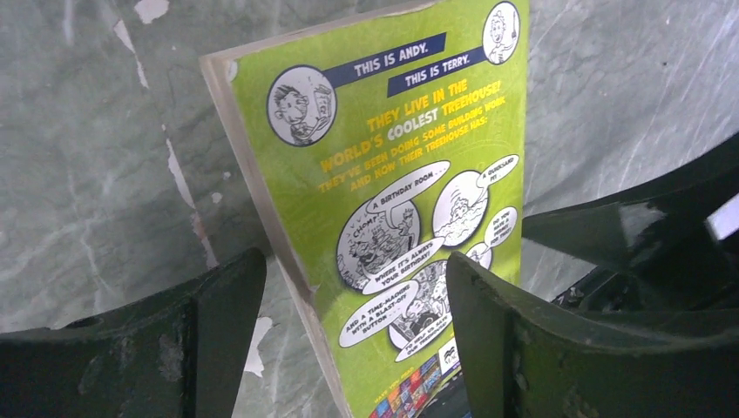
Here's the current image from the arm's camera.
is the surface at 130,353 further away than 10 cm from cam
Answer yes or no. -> No.
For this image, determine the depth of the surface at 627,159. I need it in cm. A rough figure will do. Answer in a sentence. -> The surface at 627,159 has a depth from the camera of 32 cm.
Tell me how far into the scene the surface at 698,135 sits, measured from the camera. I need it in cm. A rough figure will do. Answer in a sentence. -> The surface at 698,135 lies at roughly 39 cm from the camera.
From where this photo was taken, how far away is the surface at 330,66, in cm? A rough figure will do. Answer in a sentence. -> From the viewpoint of this photo, the surface at 330,66 is 11 cm away.
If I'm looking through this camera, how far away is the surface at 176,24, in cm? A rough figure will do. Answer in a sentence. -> The range from the camera to the surface at 176,24 is 11 cm.
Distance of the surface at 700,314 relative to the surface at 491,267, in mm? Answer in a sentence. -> In the real scene, the surface at 491,267 and the surface at 700,314 are separated by 88 mm, point to point.
